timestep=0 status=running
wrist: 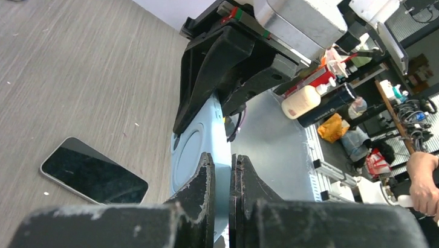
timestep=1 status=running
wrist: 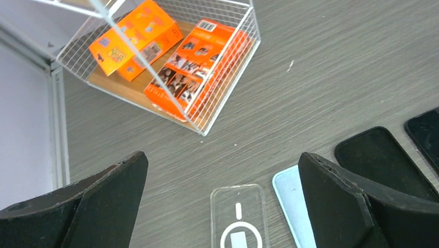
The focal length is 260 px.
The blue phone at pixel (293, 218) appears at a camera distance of 0.330 m.
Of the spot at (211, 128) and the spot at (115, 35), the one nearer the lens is the spot at (211, 128).
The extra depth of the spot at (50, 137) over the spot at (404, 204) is 0.453 m.
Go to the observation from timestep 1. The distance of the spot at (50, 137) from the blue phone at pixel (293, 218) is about 0.476 m.
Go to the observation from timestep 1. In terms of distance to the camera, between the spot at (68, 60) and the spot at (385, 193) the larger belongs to the spot at (68, 60).
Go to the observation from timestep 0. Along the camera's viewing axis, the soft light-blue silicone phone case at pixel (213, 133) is 0.180 m out.
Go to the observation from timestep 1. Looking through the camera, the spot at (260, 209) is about 0.349 m away.
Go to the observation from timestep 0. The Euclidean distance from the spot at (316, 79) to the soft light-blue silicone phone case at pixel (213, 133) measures 0.790 m.
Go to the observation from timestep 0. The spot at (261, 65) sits 0.188 m from the camera.
